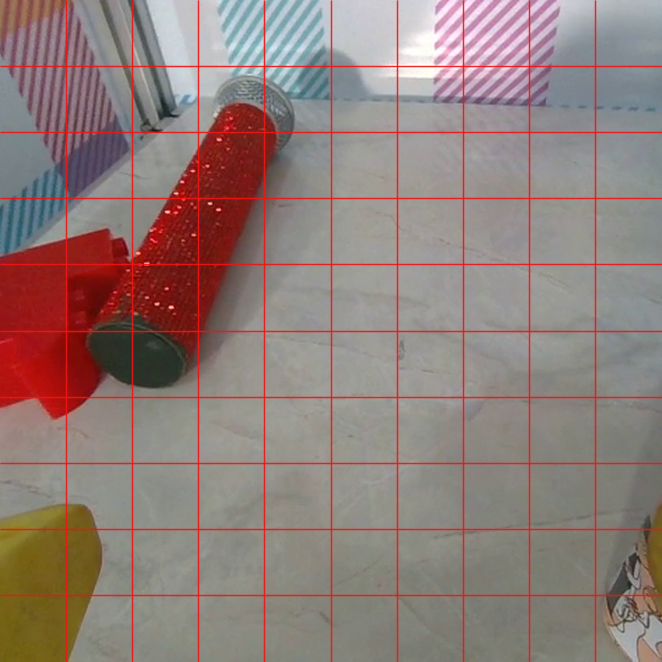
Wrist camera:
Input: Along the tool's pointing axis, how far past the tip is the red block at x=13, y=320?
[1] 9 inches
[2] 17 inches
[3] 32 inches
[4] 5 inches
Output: [4]
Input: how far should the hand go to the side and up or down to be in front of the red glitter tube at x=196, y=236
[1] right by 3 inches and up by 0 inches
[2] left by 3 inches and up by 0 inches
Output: [2]
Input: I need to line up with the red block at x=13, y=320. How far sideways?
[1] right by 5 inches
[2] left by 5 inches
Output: [2]
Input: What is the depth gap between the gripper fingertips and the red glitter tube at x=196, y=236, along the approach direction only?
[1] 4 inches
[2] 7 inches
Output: [2]
